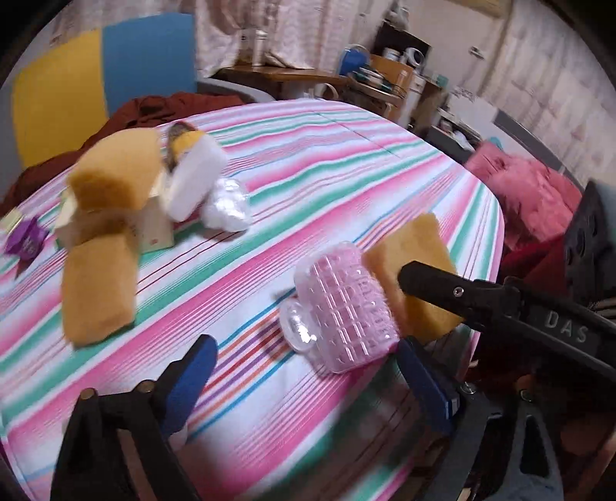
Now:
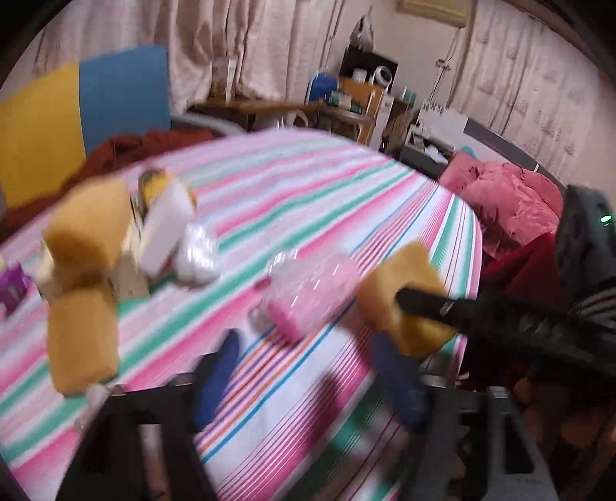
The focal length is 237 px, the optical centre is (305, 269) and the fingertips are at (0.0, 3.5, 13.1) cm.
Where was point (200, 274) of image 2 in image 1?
[230, 224]
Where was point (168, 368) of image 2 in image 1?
[186, 319]
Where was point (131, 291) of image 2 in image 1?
[154, 241]
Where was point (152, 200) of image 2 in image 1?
[181, 153]
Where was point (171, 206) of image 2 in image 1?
[203, 157]
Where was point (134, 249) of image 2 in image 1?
[162, 198]
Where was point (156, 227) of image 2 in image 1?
[189, 175]
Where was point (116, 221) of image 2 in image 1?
[148, 168]
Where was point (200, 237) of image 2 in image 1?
[230, 190]
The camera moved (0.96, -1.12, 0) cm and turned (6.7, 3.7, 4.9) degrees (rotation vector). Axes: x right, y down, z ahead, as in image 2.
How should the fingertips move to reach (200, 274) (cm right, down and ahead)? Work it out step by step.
Match in image 1: (230, 224)
Lens distortion: too large to triangulate
Depth ≈ 16.7 cm
Right of the camera ≈ -8.0 cm
Down from the camera ≈ 0.4 cm
Offset = (right, down, depth) - fingertips = (-8.0, 0.4, 16.7) - (0.0, 3.5, 13.1) = (-8.0, -3.1, 3.6) cm
Would the fingertips close on that exact spot? no
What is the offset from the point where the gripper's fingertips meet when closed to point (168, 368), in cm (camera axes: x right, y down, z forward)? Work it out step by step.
Match in image 1: (186, 319)
Lens distortion: too large to triangulate
Depth ≈ 12.4 cm
Right of the camera ≈ -8.9 cm
Down from the camera ≈ 6.4 cm
Offset = (right, down, depth) - fingertips = (-8.9, 6.4, 12.4) - (0.0, 3.5, 13.1) = (-8.9, 2.9, -0.7) cm
Would the fingertips close on that exact spot? no
